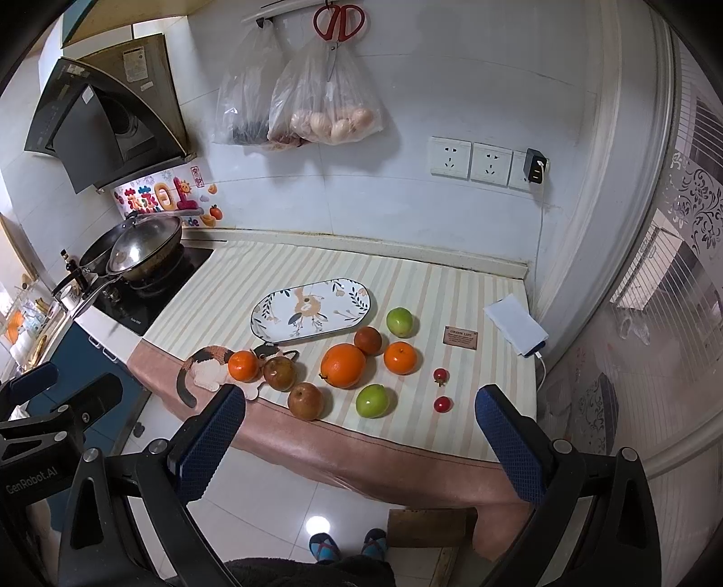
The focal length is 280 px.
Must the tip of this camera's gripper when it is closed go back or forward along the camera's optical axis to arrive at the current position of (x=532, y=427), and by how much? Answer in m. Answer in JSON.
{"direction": "back", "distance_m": 0.051}

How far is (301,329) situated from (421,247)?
1.244ft

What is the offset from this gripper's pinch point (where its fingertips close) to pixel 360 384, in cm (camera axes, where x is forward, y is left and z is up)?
(39.2, -0.1, -11.2)

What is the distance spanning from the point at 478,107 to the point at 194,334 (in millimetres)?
848

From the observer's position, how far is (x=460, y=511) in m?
0.748

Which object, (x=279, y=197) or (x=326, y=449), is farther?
(x=279, y=197)

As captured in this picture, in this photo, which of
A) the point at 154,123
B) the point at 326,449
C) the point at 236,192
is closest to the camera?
the point at 326,449

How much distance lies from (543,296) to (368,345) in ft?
1.460

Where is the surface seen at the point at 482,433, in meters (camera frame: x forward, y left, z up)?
(0.428, -0.218, -0.226)

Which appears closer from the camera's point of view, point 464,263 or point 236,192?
point 464,263

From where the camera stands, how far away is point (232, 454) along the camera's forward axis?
1125mm

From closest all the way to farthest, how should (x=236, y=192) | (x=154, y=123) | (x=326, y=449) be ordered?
(x=326, y=449)
(x=154, y=123)
(x=236, y=192)

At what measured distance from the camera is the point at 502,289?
25.99 inches

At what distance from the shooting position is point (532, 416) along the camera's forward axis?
17.06 inches

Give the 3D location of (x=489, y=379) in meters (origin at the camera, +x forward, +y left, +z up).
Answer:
(0.501, -0.256, -0.143)

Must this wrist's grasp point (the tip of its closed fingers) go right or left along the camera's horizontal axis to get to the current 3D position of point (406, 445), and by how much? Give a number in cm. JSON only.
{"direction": "right", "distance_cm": 7.7}

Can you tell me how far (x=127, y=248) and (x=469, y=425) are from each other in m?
1.031

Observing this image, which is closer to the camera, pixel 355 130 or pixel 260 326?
pixel 355 130

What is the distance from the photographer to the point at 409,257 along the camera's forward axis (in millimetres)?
756

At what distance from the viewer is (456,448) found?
418 mm

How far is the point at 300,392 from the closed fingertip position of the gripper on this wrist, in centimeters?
35.8

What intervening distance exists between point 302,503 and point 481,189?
4.283 feet

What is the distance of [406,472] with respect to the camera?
0.398 meters

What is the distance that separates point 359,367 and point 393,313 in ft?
0.477

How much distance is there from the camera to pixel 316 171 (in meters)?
0.654

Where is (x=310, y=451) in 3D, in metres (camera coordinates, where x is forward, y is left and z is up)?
(0.435, 0.085, -0.250)

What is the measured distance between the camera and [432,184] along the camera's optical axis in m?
0.594
